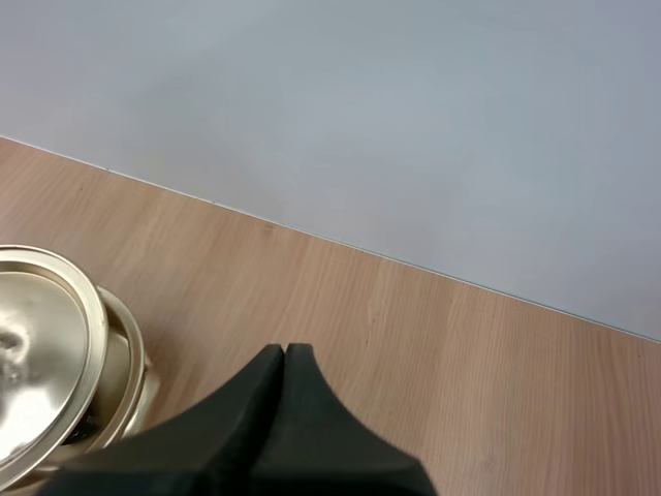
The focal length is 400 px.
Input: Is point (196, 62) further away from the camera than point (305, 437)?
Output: Yes.
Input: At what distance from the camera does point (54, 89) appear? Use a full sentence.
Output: From where the picture was taken, point (54, 89) is about 374 mm away.
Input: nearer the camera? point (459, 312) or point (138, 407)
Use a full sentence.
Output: In the comparison between point (459, 312) and point (138, 407), the closer to the camera is point (138, 407).
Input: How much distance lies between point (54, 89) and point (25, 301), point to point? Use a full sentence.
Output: The distance from point (54, 89) to point (25, 301) is 217 mm.
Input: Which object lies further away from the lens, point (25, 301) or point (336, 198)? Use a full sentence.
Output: Between point (25, 301) and point (336, 198), the one lying at greater depth is point (336, 198).
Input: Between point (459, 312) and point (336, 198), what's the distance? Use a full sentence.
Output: The estimated distance from point (336, 198) to point (459, 312) is 174 mm.
